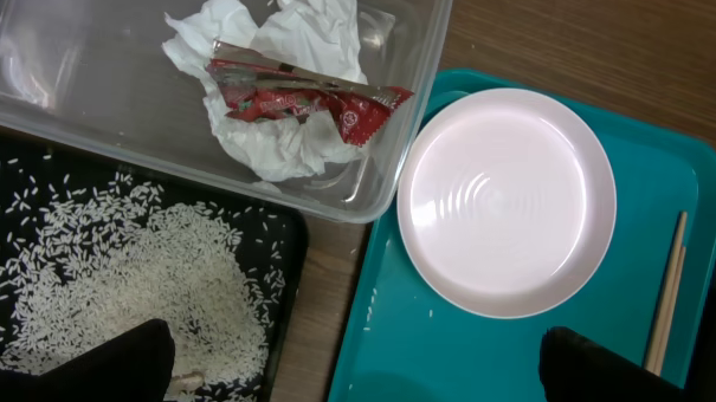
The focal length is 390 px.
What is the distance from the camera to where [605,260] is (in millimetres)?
341

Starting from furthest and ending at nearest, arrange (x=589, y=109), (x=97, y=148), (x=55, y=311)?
(x=589, y=109), (x=55, y=311), (x=97, y=148)

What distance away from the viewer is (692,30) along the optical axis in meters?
0.36

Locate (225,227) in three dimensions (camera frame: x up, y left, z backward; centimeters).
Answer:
(-2.1, 10.5, -30.6)

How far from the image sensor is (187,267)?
30.2 centimetres

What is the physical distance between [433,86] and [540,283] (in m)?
0.19

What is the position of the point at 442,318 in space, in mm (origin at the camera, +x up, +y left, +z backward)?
(-100, -71, -325)

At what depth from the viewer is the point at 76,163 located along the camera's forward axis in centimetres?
29.4

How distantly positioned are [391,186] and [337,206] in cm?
10.6

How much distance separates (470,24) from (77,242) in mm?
367

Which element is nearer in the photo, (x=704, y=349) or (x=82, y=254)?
(x=82, y=254)

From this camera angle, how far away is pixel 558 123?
0.32m

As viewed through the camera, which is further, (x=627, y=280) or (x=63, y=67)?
(x=627, y=280)

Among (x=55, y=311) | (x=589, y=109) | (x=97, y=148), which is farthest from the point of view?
(x=589, y=109)

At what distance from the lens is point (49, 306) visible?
29.1 centimetres

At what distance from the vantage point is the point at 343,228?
1.047 ft

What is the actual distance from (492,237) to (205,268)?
0.782 feet

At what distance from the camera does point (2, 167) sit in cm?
28.9

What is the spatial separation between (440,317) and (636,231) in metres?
0.20

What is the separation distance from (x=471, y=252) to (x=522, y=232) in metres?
0.05

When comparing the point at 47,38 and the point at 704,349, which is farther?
the point at 704,349

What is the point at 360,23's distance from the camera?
319 millimetres

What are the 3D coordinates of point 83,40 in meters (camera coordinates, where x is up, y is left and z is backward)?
(0.125, 0.214, -0.298)
